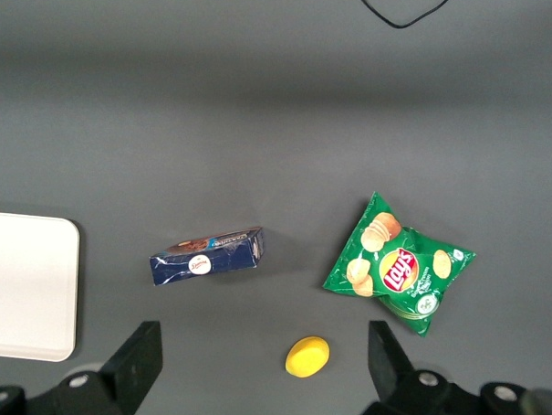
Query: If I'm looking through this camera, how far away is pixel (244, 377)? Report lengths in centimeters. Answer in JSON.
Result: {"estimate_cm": 62.9}
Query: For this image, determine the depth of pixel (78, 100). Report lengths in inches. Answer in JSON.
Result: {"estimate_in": 23.1}
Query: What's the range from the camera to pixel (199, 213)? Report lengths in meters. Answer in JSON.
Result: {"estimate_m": 0.601}
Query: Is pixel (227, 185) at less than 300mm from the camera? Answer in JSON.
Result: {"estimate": false}
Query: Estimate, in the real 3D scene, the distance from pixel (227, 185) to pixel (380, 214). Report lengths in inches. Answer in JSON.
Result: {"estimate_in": 9.8}
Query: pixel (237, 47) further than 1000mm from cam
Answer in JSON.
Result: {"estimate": false}
